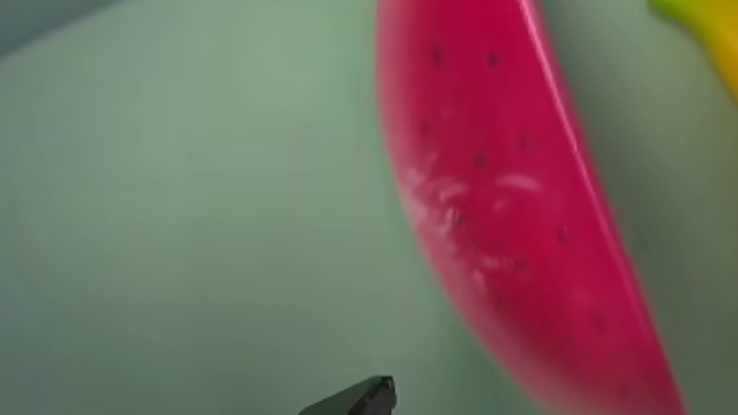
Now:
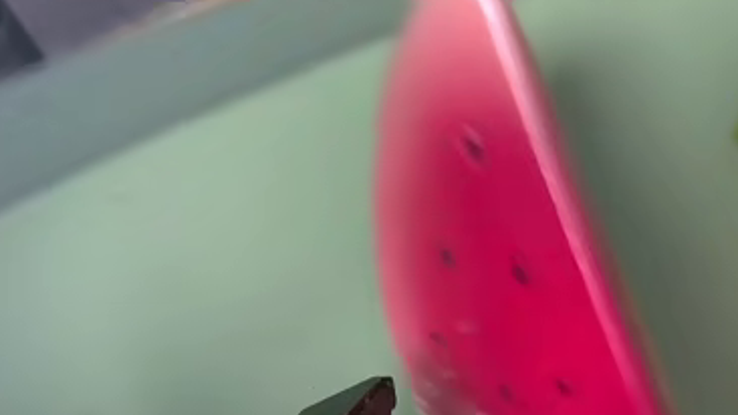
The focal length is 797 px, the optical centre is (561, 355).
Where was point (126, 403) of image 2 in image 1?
[169, 188]
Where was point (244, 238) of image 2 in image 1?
[263, 59]
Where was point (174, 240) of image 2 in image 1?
[207, 56]
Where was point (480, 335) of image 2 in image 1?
[465, 108]
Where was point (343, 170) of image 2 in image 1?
[341, 8]
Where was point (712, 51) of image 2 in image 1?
out of view
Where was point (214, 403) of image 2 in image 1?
[240, 192]
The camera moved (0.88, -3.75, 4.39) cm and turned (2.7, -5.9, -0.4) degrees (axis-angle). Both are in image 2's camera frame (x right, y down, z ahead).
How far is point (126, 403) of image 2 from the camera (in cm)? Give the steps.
In image 1: (169, 188)
Lens distortion: small
Corrected for the turn = (169, 188) rotated by (-2.7, 5.9, 0.4) degrees = (270, 231)
Shift in y = 231 - 403 = -172 px
Pixels from centre = 231 - 355 = -124 px
Depth = (focal length × move down - pixels from centre × move ahead) / shift = (797 × (-3.75) - (-124) × 4.39) / (-172) = (-2988.75 - (-544.36)) / (-172) = -2444.39 / (-172) = 14.2 cm
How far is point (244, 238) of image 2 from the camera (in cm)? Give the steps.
In image 1: (263, 59)
Lens distortion: small
Corrected for the turn = (263, 59) rotated by (-2.7, 5.9, 0.4) degrees = (359, 108)
Shift in y = 108 - 238 = -130 px
Pixels from centre = 108 - 355 = -247 px
Depth = (focal length × move down - pixels from centre × move ahead) / shift = (797 × (-3.75) - (-247) × 4.39) / (-130) = (-2988.75 - (-1084.33)) / (-130) = -1904.42 / (-130) = 14.6 cm
